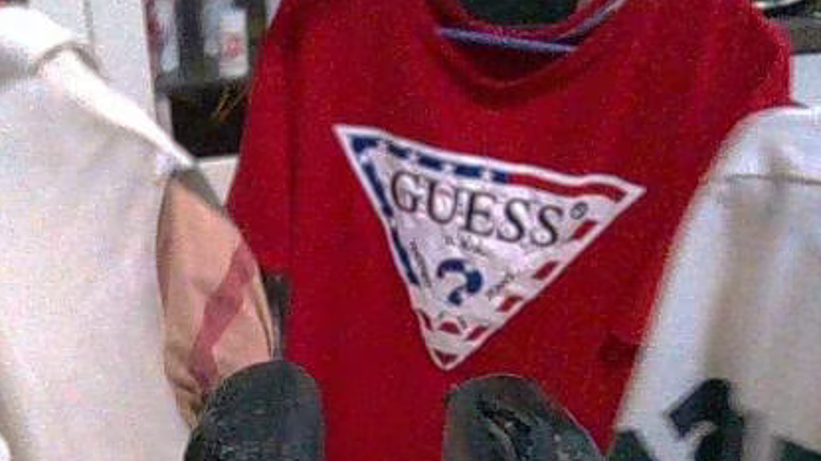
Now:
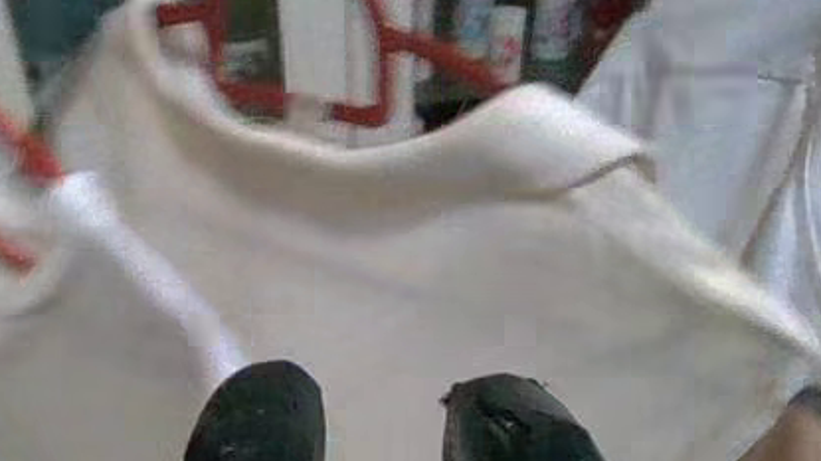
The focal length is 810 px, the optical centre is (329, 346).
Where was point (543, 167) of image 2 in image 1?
[23, 56]
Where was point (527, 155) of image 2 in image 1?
[14, 49]
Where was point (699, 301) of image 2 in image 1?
[110, 125]
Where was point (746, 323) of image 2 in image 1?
[132, 134]
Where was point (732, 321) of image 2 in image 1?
[127, 134]
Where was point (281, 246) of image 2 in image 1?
out of view
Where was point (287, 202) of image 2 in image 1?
out of view
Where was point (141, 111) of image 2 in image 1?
out of view
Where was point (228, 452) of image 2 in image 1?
on the gripper
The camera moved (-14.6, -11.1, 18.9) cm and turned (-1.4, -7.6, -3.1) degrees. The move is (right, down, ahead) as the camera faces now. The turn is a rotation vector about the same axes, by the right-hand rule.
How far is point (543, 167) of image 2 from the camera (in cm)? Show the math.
In image 1: (23, 56)
Lens distortion: small
Corrected for the turn = (23, 56) rotated by (1.4, 7.6, 3.1) degrees = (154, 32)
Parallax in x = 154 - 543 = -389 px
Pixels from centre = 154 - 329 = -175 px
Depth = (focal length * move right - pixels from centre * move ahead) / parallax = (810 * (-14.6) - (-175) * 18.9) / (-389) = (-11826 - (-3307.5)) / (-389) = -8518.5 / (-389) = 21.9 cm
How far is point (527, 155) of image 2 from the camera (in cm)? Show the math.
In image 1: (14, 49)
Lens distortion: small
Corrected for the turn = (14, 49) rotated by (1.4, 7.6, 3.1) degrees = (146, 25)
Parallax in x = 146 - 527 = -381 px
Pixels from centre = 146 - 329 = -183 px
Depth = (focal length * move right - pixels from centre * move ahead) / parallax = (810 * (-14.6) - (-183) * 18.9) / (-381) = (-11826 - (-3458.7)) / (-381) = -8367.3 / (-381) = 22.0 cm
